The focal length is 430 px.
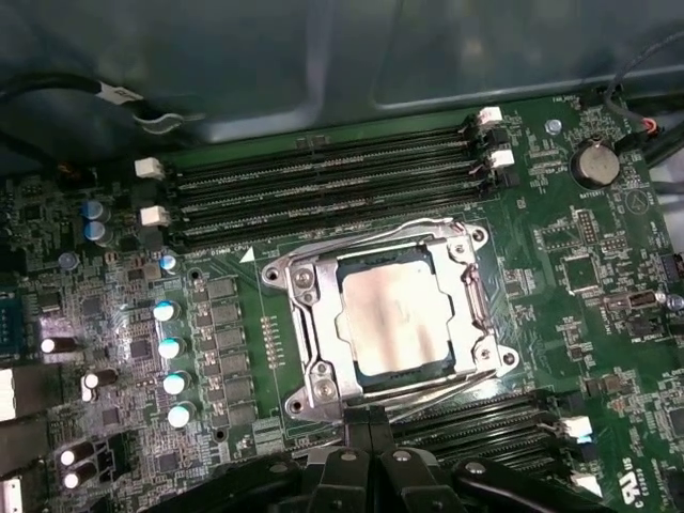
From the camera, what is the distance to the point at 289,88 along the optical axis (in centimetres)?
16.5

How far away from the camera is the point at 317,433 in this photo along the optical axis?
17.3cm

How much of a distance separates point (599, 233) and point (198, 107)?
18.8cm

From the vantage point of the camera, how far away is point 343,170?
0.190 metres

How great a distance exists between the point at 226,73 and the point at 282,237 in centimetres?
6.9

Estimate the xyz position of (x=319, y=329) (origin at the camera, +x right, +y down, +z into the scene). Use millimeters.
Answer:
(-9, 28, 175)

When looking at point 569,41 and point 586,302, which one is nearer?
point 569,41

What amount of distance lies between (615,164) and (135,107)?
21.1 cm

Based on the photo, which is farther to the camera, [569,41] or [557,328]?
[557,328]

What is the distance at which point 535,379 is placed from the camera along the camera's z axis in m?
0.186

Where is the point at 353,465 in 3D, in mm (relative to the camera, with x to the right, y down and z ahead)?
(3, 50, 104)

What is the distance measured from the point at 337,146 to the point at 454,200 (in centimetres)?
5.8

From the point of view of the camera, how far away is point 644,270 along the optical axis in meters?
0.199

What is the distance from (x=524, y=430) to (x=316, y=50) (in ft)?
0.560

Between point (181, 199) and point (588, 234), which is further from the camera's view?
point (588, 234)

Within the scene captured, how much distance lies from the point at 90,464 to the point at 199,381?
1.85 inches

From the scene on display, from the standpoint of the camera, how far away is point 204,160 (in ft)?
0.615

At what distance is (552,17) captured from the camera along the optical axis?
15.1cm

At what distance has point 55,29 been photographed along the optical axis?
0.380 feet

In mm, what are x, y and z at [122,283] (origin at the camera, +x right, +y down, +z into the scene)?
(-91, 10, 176)

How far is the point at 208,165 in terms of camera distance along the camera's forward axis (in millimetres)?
184
